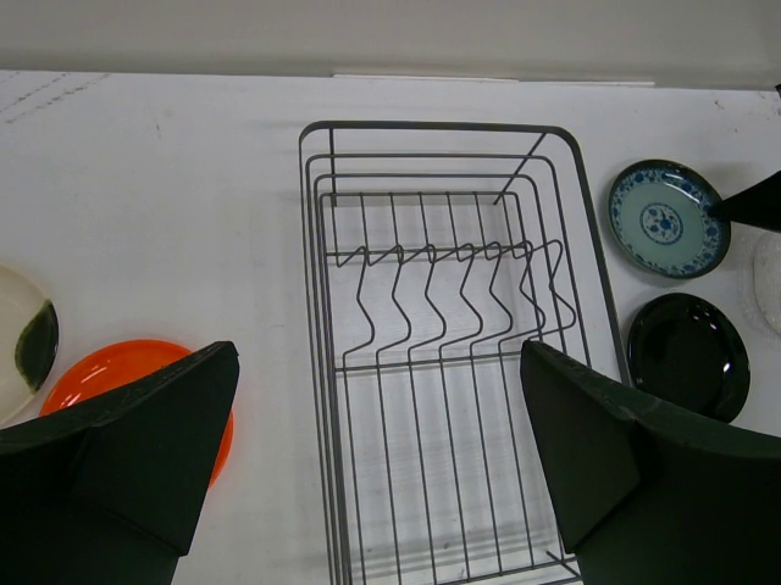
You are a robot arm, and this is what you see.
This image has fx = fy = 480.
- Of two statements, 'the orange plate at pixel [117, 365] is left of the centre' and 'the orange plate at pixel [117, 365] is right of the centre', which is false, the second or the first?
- the second
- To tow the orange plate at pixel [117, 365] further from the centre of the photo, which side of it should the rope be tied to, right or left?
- left
